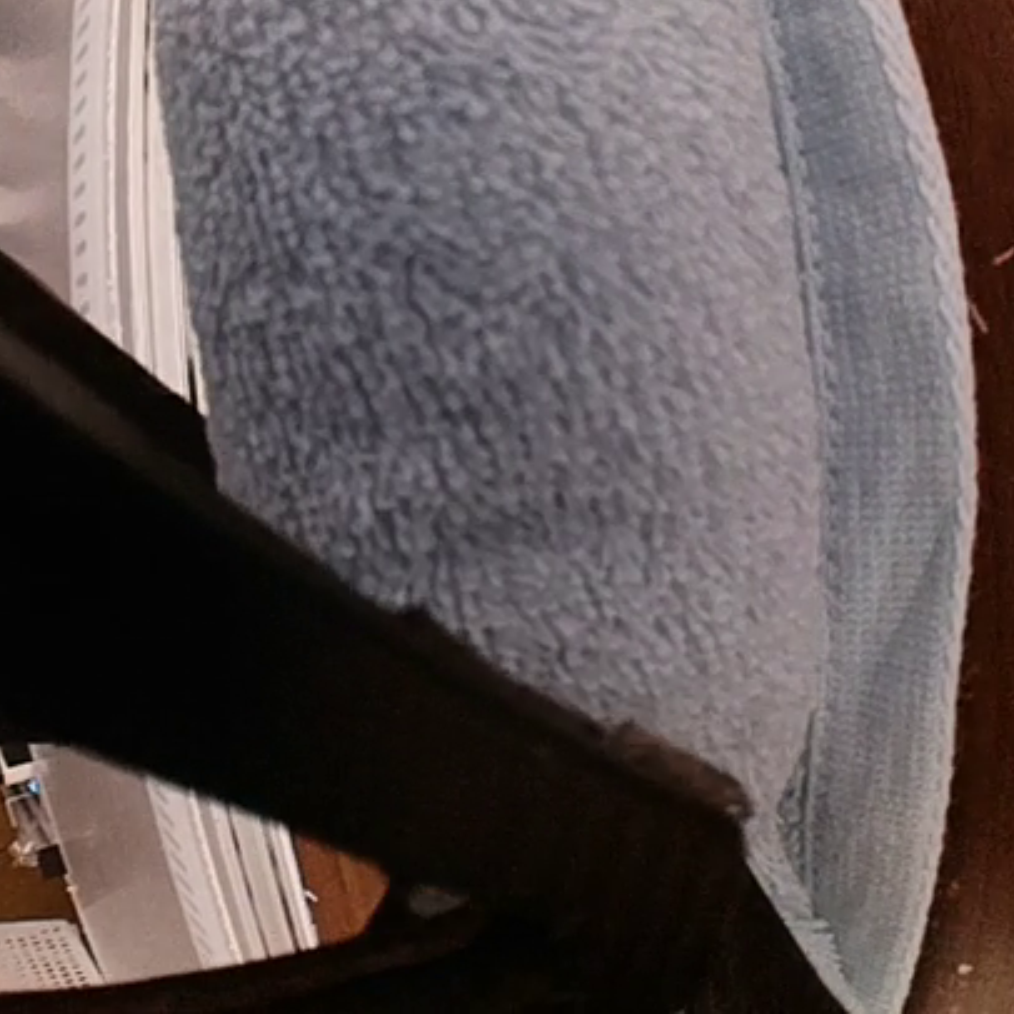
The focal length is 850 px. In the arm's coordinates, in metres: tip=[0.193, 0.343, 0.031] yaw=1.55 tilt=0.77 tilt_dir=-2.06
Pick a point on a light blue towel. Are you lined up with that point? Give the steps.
Light blue towel: pixel (545, 338)
Where the gripper would land, going straight down: (692, 781)
Gap right in the picture ≈ 0.019 m (measured in the arm's xy plane; from this camera angle, the point appears left of the landing spot)
Gap up in the picture ≈ 0.062 m
Picture right, in the arm's axes = (cos(yaw), sin(yaw)) = (cos(1.55), sin(1.55)) = (0.021, 1.000)
Picture up, in the arm's axes = (-sin(yaw), cos(yaw)) = (-1.000, 0.021)
Move = gap right × picture right + gap up × picture up = 0.019 × (0.021, 1.000) + 0.062 × (-1.000, 0.021) = (-0.062, 0.020) m
Target = tip + move = (0.193, 0.343) + (-0.062, 0.020) = (0.131, 0.363) m
Length of the move = √((-0.062)² + 0.020²) = 0.065 m
Lined up (within 0.02 m)? 0.065 ≥ 0.02, so no
